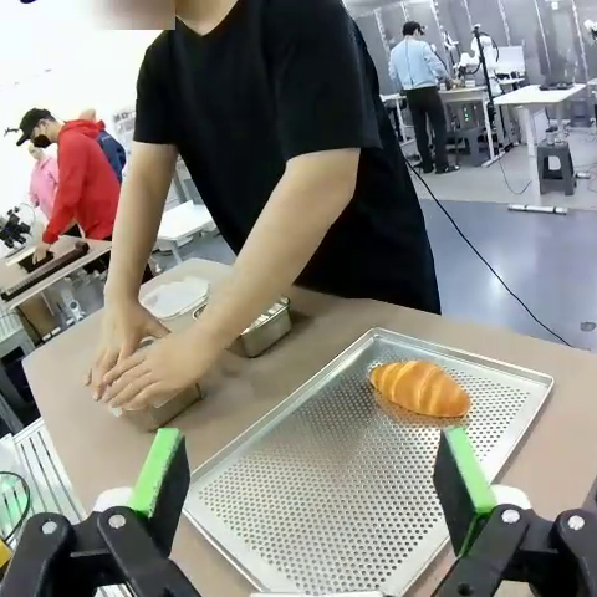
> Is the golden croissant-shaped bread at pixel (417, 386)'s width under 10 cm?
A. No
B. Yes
B
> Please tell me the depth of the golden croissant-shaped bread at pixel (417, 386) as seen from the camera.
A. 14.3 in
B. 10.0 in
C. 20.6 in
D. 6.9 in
C
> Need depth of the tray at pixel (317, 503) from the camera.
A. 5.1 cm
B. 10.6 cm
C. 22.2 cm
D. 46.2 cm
D
